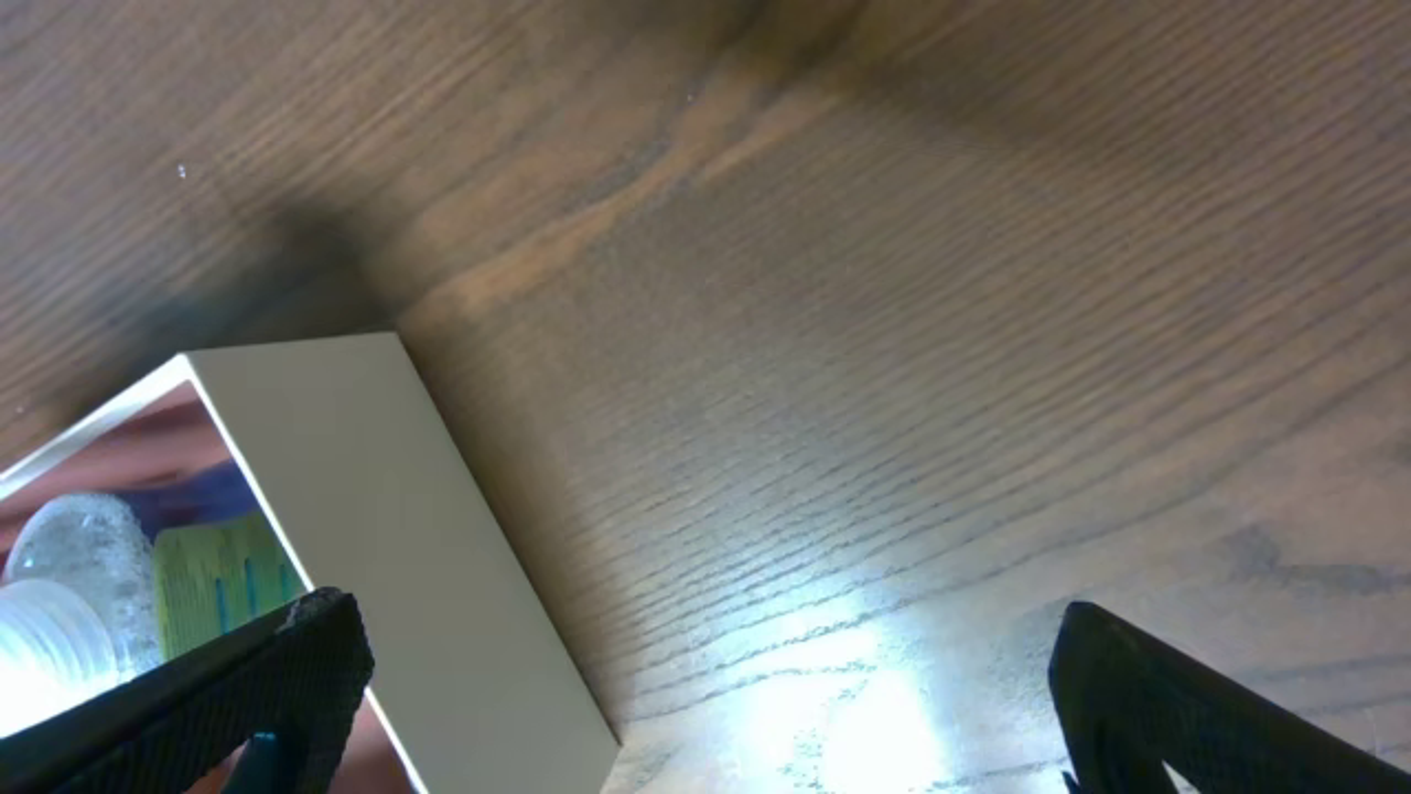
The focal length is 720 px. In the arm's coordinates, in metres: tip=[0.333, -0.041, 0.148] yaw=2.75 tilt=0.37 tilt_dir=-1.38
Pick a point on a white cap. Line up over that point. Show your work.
White cap: pixel (56, 642)
Going straight down, the gripper lands at: (798, 440)
Offset right in the picture: about -0.177 m
Offset up in the picture: about -0.038 m
Picture right, in the arm's axes = (cos(yaw), sin(yaw)) = (cos(2.75), sin(2.75)) = (-0.924, 0.382)
Picture up, in the arm's axes = (-sin(yaw), cos(yaw)) = (-0.382, -0.924)
Move = offset right * picture right + offset up * picture up = -0.177 * (-0.924, 0.382) + (-0.038) * (-0.382, -0.924) = (0.178, -0.033) m
Target = tip + move = (0.333, -0.041) + (0.178, -0.033) = (0.511, -0.074) m
Distance to move = sqrt(0.178^2 + (-0.033)^2) = 0.181 m
Lined up already (within 0.02 m)? 0.181 >= 0.02, so no
